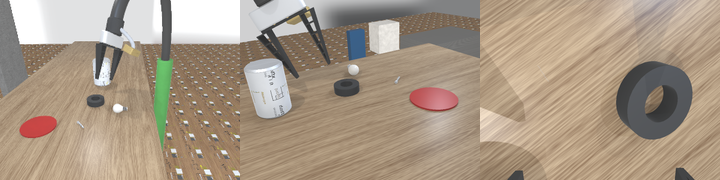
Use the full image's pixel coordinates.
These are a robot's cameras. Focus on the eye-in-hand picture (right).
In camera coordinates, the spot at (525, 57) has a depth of 15.8 centimetres.
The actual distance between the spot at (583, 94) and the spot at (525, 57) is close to 5.2 centimetres.
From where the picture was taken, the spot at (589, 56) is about 17.6 centimetres away.
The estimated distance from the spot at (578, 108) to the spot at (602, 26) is 6.4 centimetres.
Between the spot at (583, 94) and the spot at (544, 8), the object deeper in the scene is the spot at (583, 94).
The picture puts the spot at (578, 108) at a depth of 18.4 centimetres.
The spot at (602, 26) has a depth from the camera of 17.3 centimetres.
